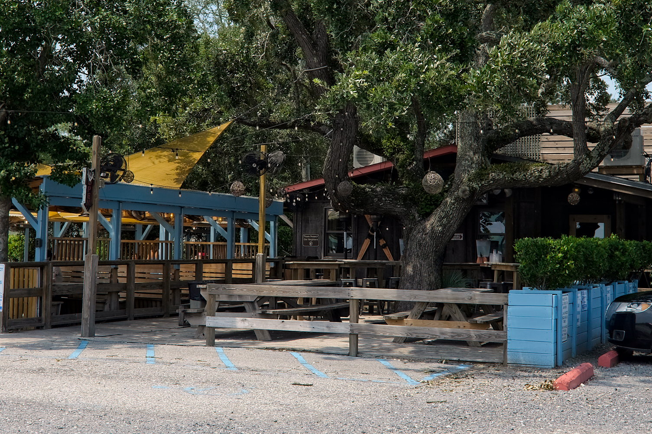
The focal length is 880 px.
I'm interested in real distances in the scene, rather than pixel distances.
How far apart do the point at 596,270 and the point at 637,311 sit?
1974mm

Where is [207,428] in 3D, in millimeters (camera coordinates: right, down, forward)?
(-1028, 1821, 7711)

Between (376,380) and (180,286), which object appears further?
(180,286)

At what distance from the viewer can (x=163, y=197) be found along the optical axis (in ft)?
64.1

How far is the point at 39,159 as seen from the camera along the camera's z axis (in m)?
15.8

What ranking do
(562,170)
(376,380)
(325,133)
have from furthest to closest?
(325,133) → (562,170) → (376,380)

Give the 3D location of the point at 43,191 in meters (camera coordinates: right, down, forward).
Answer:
(-5.37, -0.49, 16.60)

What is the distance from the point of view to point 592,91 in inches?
809

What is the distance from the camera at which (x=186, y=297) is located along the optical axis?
19.6m

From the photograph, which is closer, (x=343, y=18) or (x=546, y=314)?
(x=546, y=314)

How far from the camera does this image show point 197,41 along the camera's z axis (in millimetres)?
16963

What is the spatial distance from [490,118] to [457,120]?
683 millimetres

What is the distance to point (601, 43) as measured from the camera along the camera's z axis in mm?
11875

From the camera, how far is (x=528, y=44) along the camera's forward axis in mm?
12024

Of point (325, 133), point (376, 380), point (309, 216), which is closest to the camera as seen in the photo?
point (376, 380)

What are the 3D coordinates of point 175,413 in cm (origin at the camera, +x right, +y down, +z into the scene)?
(-141, 185, 837)

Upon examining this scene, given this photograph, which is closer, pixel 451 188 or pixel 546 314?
pixel 546 314

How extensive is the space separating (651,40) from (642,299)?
140 inches

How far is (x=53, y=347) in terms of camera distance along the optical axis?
13440 mm

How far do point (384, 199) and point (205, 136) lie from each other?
5414 mm

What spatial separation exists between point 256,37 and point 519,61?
9371 mm

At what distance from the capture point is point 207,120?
84.6ft

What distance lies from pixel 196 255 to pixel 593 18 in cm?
2181
